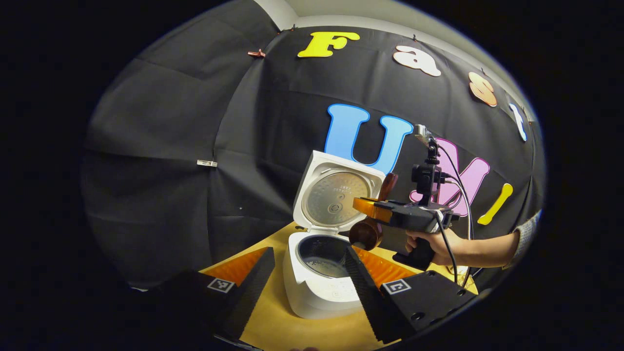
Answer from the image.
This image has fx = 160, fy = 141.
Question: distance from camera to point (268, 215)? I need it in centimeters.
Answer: Somewhere near 79 cm.

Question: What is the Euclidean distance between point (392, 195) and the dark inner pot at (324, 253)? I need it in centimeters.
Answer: Approximately 36 cm.

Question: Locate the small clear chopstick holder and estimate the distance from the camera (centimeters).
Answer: I don't see any small clear chopstick holder in this image.

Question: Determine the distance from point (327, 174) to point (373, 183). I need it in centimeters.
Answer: About 14 cm.

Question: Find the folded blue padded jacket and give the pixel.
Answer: This image doesn't seem to have a folded blue padded jacket in it.

